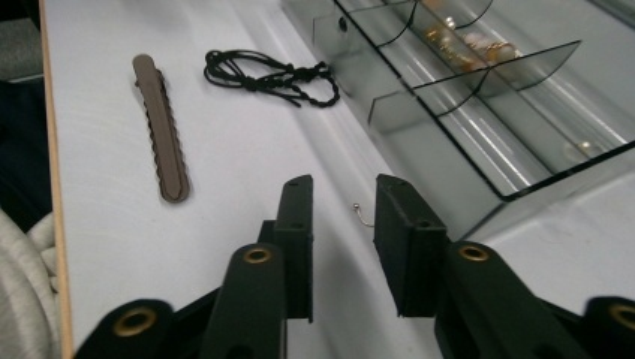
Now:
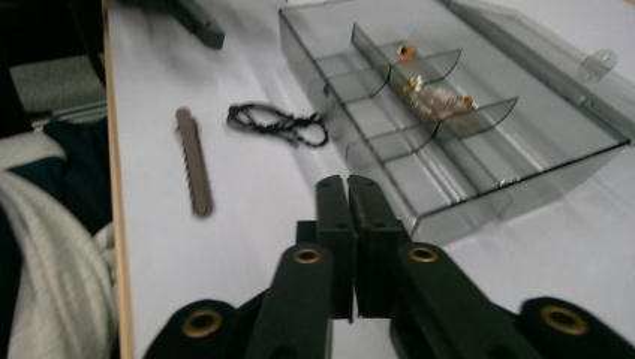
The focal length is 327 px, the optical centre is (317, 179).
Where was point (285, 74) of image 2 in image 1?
[277, 16]
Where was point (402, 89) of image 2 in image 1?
[427, 33]
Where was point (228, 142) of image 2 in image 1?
[207, 101]
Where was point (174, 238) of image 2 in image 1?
[136, 233]
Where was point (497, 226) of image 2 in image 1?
[564, 206]
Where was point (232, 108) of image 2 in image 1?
[211, 57]
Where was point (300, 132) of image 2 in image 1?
[301, 88]
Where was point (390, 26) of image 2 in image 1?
out of view
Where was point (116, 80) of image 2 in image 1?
[49, 20]
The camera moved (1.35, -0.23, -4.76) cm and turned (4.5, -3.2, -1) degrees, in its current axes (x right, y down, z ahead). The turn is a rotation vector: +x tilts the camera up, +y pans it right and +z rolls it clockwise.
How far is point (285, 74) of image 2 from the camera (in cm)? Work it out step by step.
Same point in image 1: (277, 16)
Lens distortion: small
Corrected for the turn = (277, 16) rotated by (-4.5, 3.2, 1) degrees = (299, 47)
Parallax in y = 47 - 74 = -27 px
Pixels from centre = 47 - 179 = -132 px
Depth = (focal length × move down - pixels from centre × move ahead) / parallax = (327 × (-0.23) - (-132) × (-4.76)) / (-27) = (-75.21 - 628.32) / (-27) = -703.53 / (-27) = 26.1 cm
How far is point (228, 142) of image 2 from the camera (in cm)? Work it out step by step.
Same point in image 1: (207, 101)
Lens distortion: small
Corrected for the turn = (207, 101) rotated by (-4.5, 3.2, 1) degrees = (230, 127)
Parallax in y = 127 - 142 = -15 px
Pixels from centre = 127 - 179 = -52 px
Depth = (focal length × move down - pixels from centre × move ahead) / parallax = (327 × (-0.23) - (-52) × (-4.76)) / (-15) = (-75.21 - 247.52) / (-15) = -322.73 / (-15) = 21.5 cm
